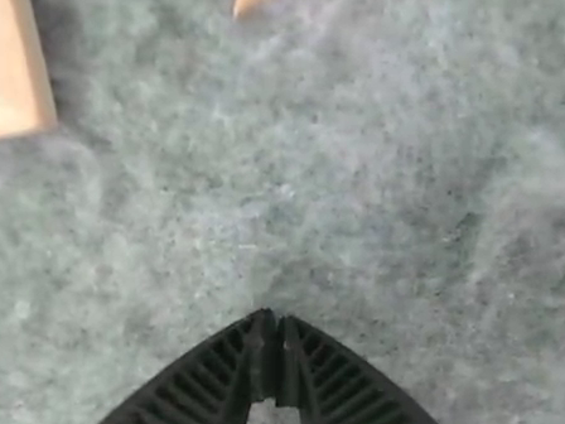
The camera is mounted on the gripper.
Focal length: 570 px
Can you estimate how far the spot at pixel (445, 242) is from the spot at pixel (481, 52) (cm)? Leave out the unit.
4.0
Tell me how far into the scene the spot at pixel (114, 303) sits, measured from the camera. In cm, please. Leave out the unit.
12.2
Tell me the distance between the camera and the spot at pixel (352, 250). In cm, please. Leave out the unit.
12.1
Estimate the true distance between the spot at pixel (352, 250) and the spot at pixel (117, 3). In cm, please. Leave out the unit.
6.8
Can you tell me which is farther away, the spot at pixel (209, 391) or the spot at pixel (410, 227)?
spot at pixel (410, 227)
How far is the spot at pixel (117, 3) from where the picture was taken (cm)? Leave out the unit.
11.5
